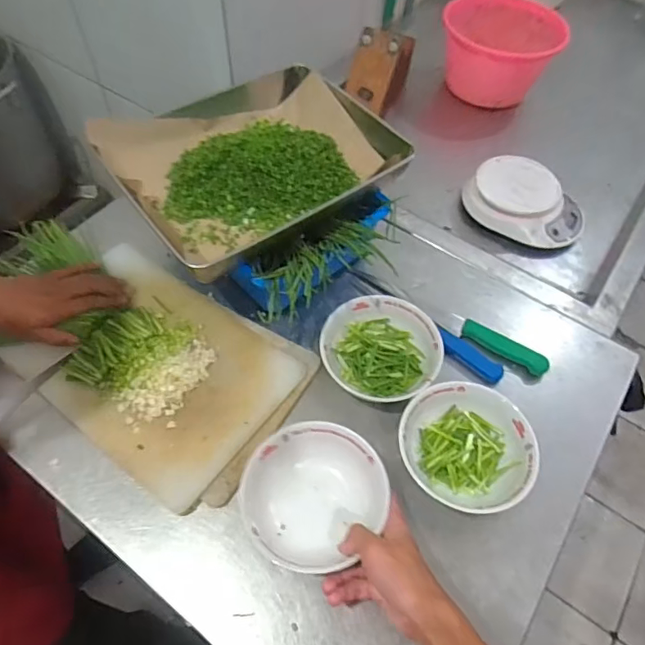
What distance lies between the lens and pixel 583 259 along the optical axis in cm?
81.6

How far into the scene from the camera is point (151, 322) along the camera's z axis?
26.47 inches

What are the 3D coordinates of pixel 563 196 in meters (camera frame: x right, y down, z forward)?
(0.396, -0.206, 0.839)

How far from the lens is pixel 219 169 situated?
698 millimetres

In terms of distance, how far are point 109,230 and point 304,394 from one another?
0.416 metres

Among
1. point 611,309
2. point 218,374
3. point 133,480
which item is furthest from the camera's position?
point 611,309

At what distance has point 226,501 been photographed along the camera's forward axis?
0.573 meters

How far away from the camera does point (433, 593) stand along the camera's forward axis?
432mm

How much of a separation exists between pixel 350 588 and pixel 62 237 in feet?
2.053

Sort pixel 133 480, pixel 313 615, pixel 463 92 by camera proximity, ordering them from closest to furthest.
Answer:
pixel 313 615 → pixel 133 480 → pixel 463 92

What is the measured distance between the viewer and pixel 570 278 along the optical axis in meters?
0.801

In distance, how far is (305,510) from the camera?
552 millimetres

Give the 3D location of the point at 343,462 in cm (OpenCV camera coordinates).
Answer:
(2.3, 15.2, 55.7)

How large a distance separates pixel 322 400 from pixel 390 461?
0.113 m

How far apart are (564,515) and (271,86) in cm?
73.8

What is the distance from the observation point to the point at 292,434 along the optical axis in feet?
1.869

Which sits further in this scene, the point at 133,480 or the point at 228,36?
the point at 228,36

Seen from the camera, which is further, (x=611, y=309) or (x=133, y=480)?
(x=611, y=309)

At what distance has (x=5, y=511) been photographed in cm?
71.6

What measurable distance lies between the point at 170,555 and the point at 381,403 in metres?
0.295

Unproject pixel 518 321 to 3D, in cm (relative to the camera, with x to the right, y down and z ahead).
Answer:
(28.5, -0.2, 74.3)

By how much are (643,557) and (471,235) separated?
1.130 m

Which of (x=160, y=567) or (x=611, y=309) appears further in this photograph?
(x=611, y=309)
